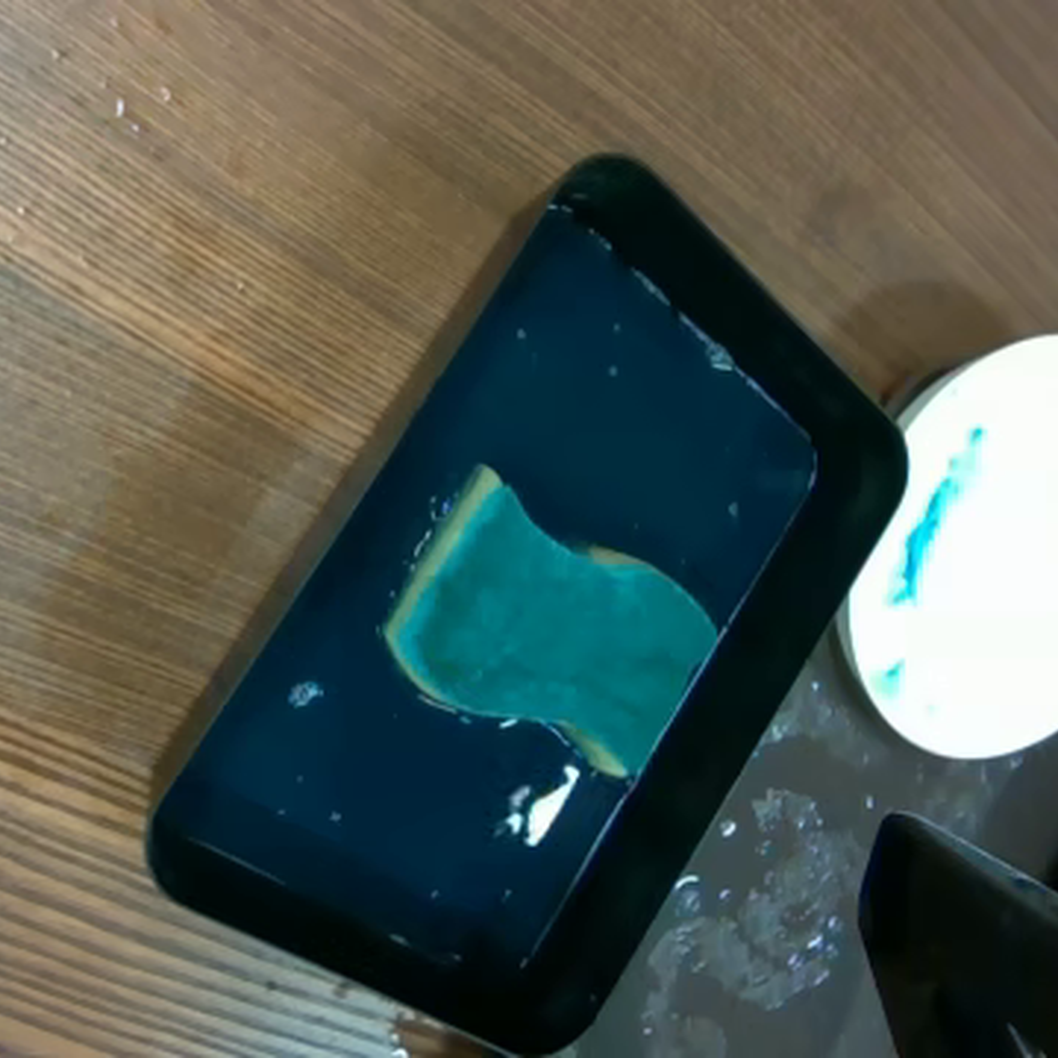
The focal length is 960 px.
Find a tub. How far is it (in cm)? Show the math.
Location: (333, 824)
Endpoints: (338, 970), (772, 299)
Size in the image = √((772 - 338)² + (970 - 299)²) = 799 px
Actual size ≈ 28.7 cm
Distance from the camera = focal length · actual size / size in the image = 960 · 28.7 / 799 = 34.5 cm
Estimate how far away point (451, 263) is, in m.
0.326
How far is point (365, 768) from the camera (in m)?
0.336
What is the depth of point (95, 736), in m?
0.303
